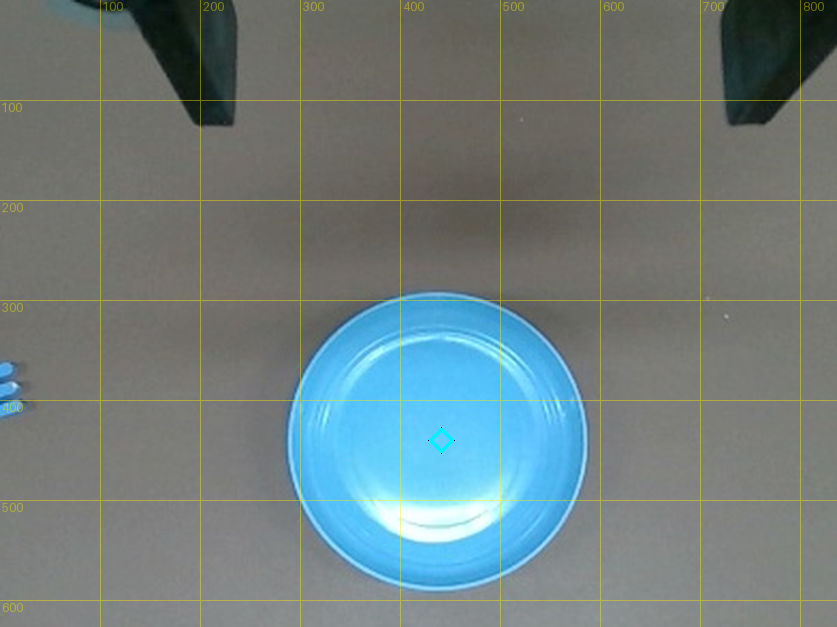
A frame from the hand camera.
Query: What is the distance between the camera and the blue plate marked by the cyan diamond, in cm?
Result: 56.2 centimeters
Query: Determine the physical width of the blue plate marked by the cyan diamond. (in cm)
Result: 19.9 centimeters
